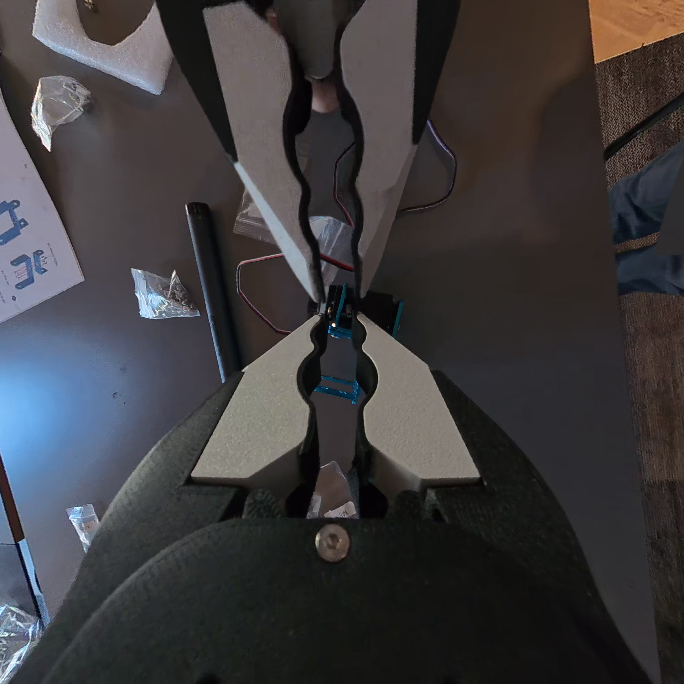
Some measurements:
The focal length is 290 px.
- From this vantage point, how far off is the spot at pixel [433, 555]? Tell me briefly.
- About 4.8 centimeters from the camera.
- Find the depth of the spot at pixel [61, 462]. Tell me briefly.
- Maybe 29.8 centimeters.
- The spot at pixel [557, 72] is how far from the camera? Tell me briefly.
- The spot at pixel [557, 72] sits about 15.8 centimeters away.
- For the spot at pixel [653, 465] and the spot at pixel [112, 32], whose distance to the camera is larger? Tell me briefly.
- The spot at pixel [653, 465] is further.
- How far away from the viewer does the spot at pixel [78, 471] sit? Tell me briefly.
- Its depth is about 29.4 centimeters.
- Camera-to-spot at pixel [464, 242] range? Tell me briefly.
- I'd say 18.1 centimeters.
